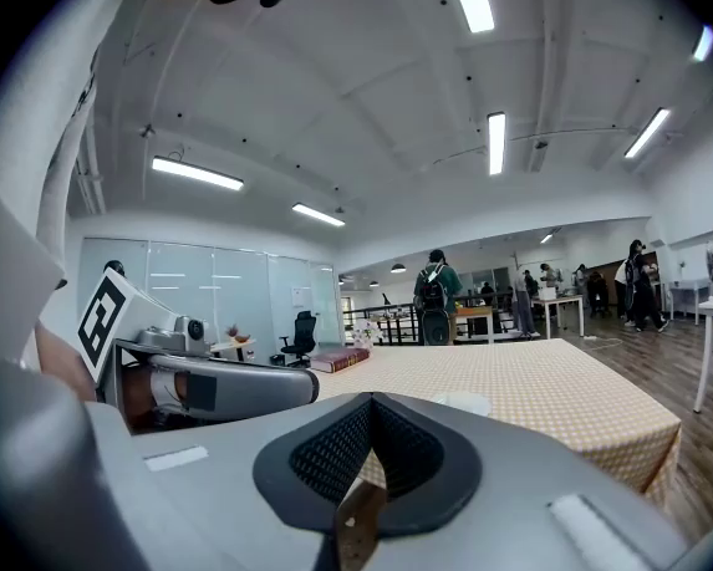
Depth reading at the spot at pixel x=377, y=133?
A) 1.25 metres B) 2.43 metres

B

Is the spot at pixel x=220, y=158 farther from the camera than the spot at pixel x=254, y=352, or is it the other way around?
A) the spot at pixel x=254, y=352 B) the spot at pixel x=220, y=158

A

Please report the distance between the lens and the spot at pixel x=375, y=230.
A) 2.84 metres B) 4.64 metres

B

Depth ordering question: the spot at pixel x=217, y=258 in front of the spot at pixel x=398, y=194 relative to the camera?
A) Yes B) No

A

